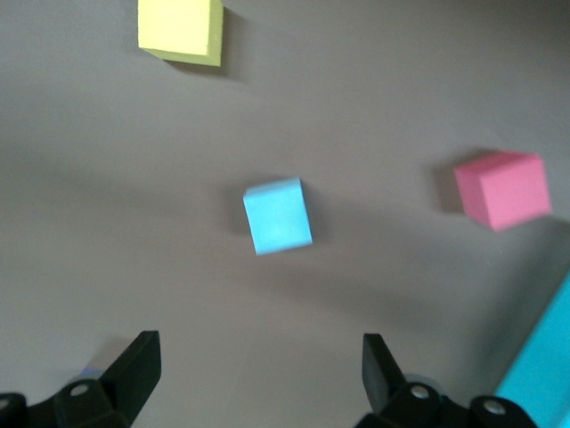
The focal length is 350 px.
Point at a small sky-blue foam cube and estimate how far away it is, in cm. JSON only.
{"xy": [276, 209], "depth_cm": 35.1}
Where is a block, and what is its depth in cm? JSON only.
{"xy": [503, 186], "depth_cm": 34.3}
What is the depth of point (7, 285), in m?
0.439
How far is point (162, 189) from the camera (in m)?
0.406
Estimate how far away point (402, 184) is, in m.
0.402
